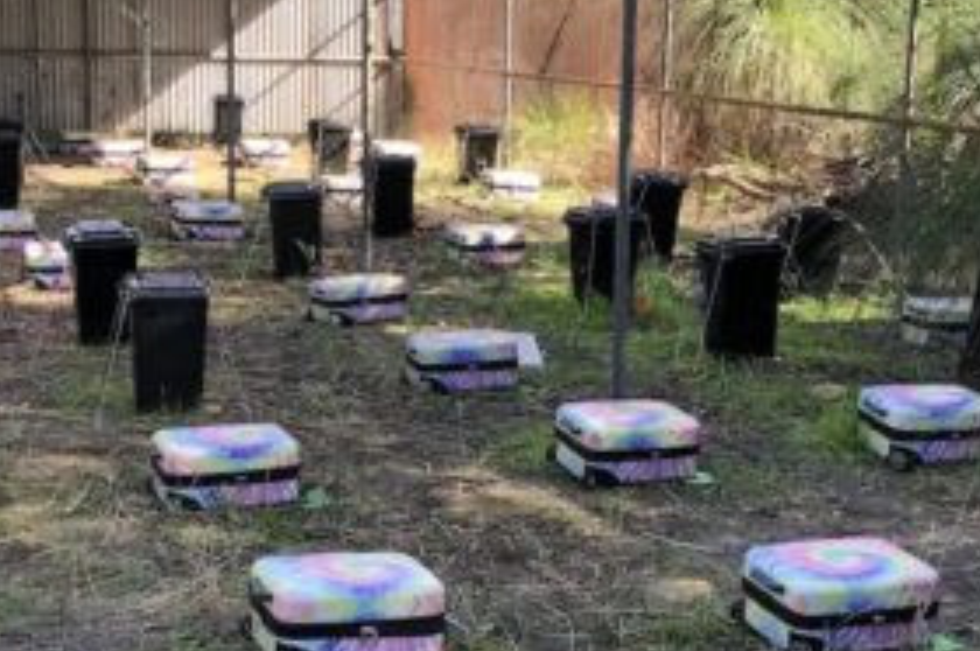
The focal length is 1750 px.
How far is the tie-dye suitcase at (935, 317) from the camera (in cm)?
800.0
